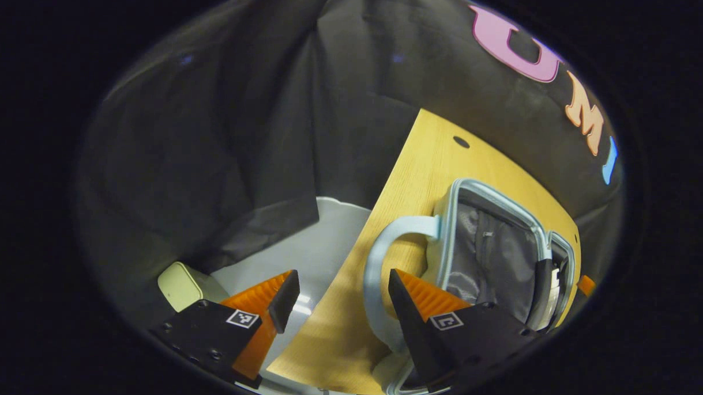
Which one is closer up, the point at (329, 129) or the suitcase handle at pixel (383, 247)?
The suitcase handle at pixel (383, 247).
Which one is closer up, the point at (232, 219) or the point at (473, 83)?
The point at (473, 83).
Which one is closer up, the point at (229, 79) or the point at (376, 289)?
The point at (376, 289).
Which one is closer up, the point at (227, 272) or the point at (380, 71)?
The point at (380, 71).
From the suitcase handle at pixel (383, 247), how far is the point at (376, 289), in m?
0.042 m.
